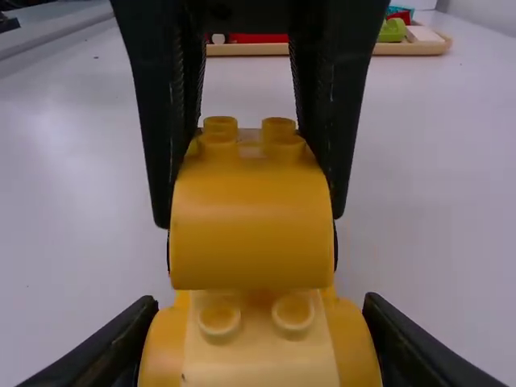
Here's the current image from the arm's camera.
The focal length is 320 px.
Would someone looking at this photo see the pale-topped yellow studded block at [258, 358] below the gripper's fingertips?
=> Yes.
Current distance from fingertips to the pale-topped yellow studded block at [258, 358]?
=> I estimate 0.029 metres.
